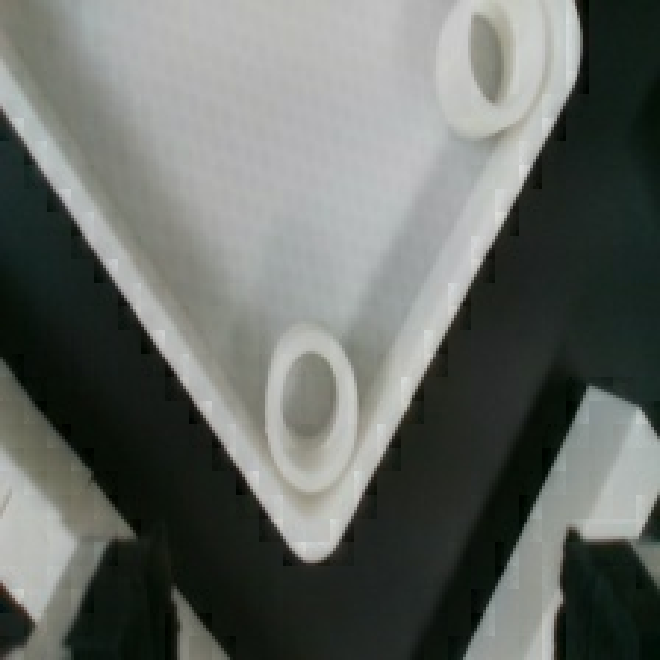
In this image, the depth of the point at (x=640, y=472) is roughly 18.4 cm.
In camera coordinates, the point at (x=219, y=378) has a depth of 17.7 cm.
Between the point at (x=16, y=192) and the point at (x=531, y=355), the one lying at greater depth is the point at (x=531, y=355).
The point at (x=19, y=95) appears at a camera distance of 14.9 cm.
